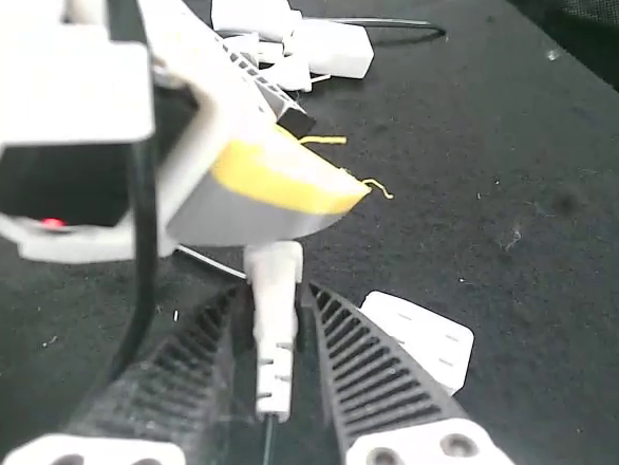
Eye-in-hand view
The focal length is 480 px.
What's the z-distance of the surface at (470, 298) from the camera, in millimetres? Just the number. 244
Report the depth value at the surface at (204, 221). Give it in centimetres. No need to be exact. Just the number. 9
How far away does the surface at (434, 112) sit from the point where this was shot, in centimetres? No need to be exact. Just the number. 32
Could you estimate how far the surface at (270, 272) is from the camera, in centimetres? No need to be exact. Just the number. 13
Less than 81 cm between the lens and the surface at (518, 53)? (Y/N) Y.
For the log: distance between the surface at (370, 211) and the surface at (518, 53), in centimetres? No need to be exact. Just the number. 22
